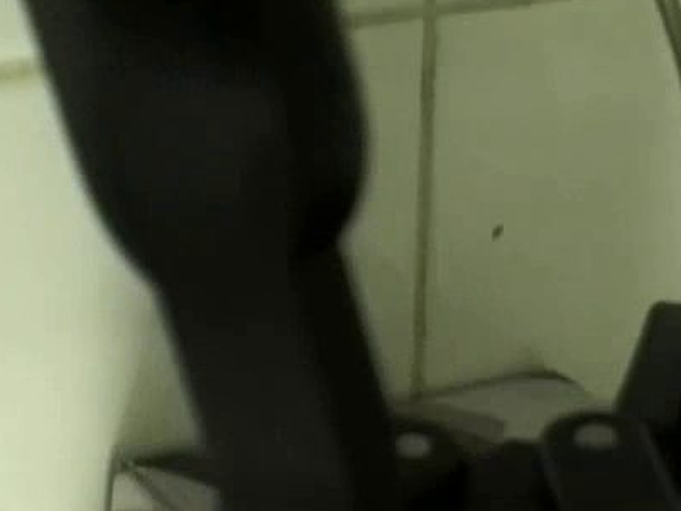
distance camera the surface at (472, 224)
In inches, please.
10.7in
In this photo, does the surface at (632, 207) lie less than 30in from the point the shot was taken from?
yes
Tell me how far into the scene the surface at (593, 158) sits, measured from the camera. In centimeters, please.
28.3cm
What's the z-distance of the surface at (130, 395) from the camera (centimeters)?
24.1cm
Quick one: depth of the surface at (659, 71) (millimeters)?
283mm
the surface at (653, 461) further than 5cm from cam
yes
